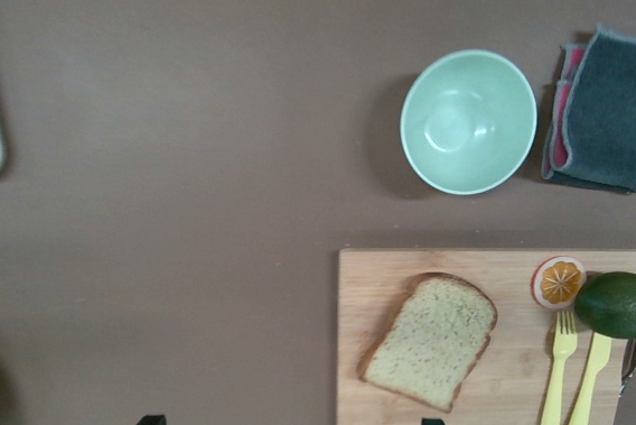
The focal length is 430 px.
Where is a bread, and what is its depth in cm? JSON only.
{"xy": [433, 339], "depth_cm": 45.5}
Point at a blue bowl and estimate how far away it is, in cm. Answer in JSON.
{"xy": [469, 117], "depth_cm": 40.9}
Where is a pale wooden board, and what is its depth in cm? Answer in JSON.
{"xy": [498, 404], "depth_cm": 49.7}
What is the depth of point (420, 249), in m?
0.45
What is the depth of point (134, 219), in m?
0.44
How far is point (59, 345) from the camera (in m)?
0.47
